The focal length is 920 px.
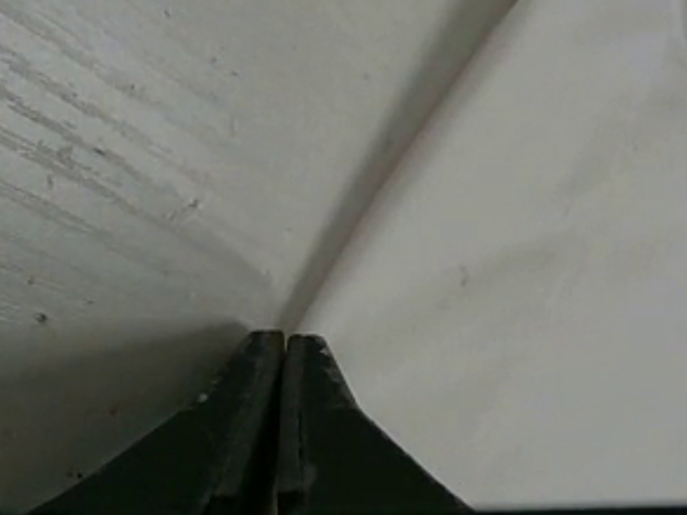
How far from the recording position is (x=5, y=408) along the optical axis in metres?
0.122

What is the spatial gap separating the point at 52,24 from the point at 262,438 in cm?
6.0

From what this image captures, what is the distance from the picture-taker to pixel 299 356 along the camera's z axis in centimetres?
12.8

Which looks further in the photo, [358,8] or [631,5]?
[631,5]

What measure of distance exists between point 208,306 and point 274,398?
0.113ft

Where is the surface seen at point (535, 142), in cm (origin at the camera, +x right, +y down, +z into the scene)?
(4.1, -2.5, 19.7)

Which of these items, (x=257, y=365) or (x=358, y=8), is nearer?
(x=257, y=365)

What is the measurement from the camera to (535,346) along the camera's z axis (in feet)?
0.702

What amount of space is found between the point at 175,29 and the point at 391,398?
0.271 ft

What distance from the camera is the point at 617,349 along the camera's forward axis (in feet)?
0.809

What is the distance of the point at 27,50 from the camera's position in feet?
0.377

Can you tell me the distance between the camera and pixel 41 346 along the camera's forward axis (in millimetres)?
124

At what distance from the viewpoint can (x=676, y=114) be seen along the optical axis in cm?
24.3

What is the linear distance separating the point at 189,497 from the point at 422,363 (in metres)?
0.106

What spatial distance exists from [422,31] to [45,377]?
0.304 feet

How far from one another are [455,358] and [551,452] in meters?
0.057

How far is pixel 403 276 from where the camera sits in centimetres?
17.3

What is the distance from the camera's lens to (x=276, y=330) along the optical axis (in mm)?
157

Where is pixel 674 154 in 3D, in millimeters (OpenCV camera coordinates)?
(88, -27, 246)

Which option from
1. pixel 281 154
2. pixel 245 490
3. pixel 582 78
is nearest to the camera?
pixel 245 490

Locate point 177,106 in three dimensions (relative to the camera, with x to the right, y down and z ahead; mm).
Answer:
(-24, -22, 133)

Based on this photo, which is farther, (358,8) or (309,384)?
(358,8)

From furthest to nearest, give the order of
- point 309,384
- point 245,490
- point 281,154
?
point 281,154 → point 309,384 → point 245,490
